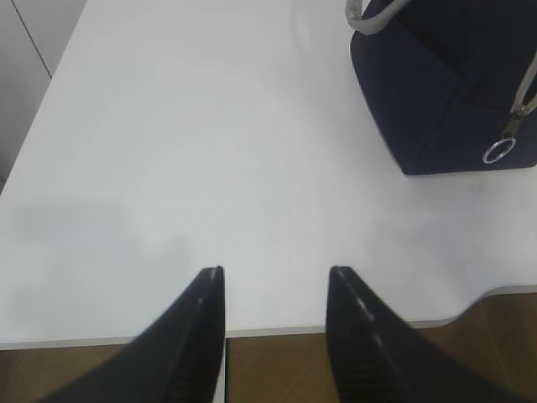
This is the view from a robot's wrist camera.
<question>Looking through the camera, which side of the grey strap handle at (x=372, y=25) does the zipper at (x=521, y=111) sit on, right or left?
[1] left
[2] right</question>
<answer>2</answer>
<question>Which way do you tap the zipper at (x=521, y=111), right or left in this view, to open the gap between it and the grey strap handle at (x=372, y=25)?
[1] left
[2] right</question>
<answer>2</answer>
